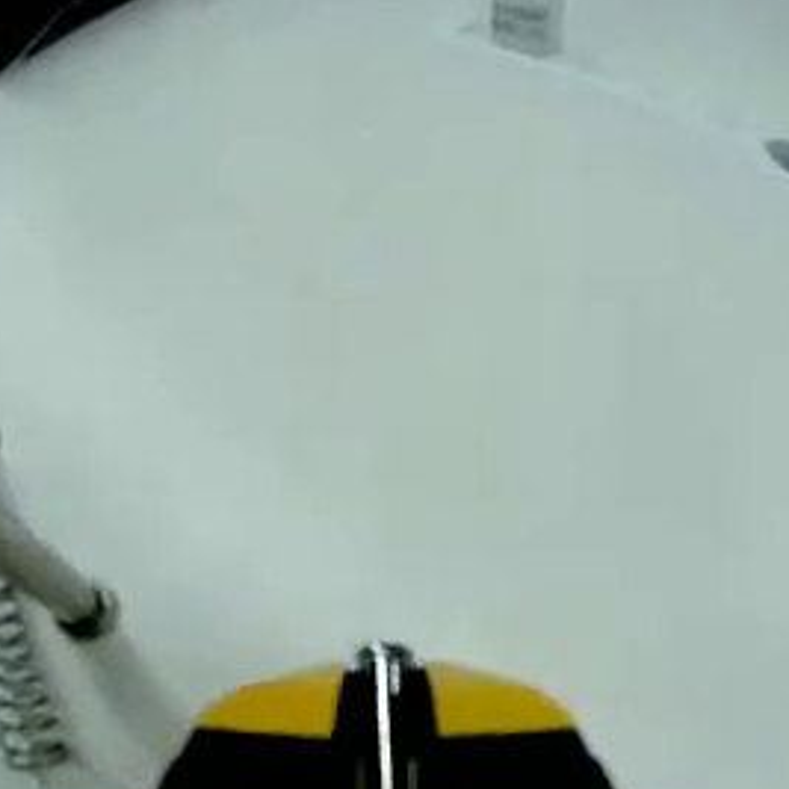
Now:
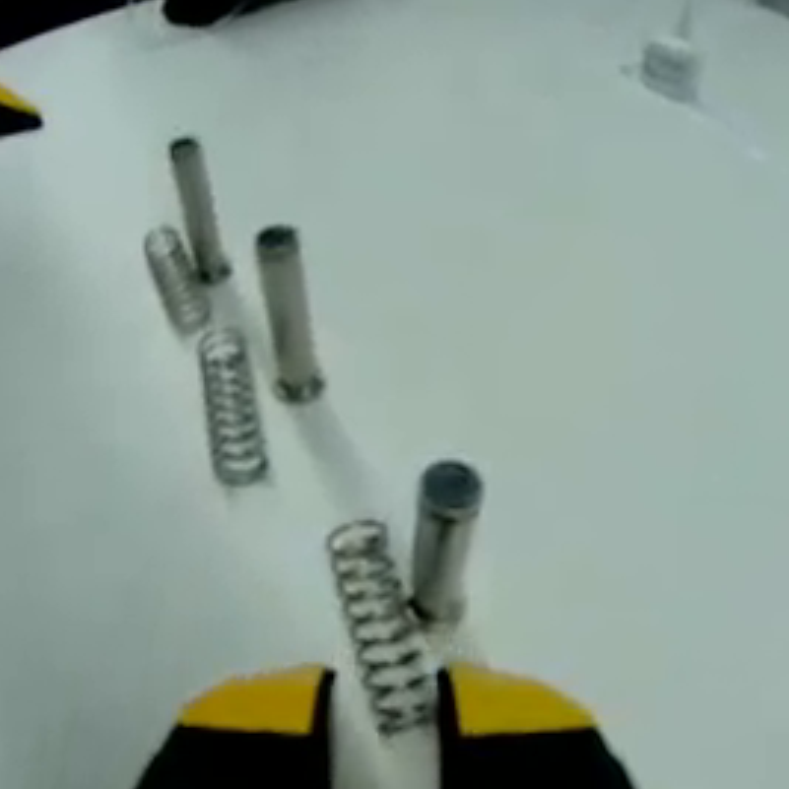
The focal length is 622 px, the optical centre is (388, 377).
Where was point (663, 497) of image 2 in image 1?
[589, 678]
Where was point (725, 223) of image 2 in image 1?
[623, 215]
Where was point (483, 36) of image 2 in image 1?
[302, 23]
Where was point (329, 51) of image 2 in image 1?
[125, 81]
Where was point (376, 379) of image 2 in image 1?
[183, 580]
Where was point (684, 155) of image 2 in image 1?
[557, 128]
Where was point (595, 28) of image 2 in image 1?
out of view
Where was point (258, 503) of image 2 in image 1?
[78, 777]
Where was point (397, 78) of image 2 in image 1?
[198, 99]
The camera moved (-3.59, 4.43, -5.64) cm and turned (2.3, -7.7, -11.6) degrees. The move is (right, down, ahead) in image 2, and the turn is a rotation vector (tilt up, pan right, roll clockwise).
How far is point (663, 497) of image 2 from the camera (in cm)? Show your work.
Same point in image 1: (589, 678)
Lens distortion: too large to triangulate
Depth by eye: about 16.7 cm
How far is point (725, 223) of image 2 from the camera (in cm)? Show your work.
Same point in image 1: (623, 215)
Lens distortion: too large to triangulate
Depth by eye: about 26.5 cm
